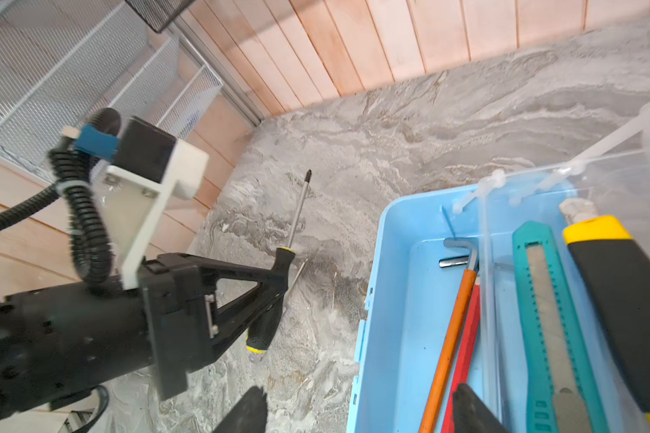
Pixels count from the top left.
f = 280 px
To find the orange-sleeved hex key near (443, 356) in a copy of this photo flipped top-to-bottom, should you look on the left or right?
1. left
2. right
2. right
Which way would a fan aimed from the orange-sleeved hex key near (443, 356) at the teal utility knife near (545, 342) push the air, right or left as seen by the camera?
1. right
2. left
1. right
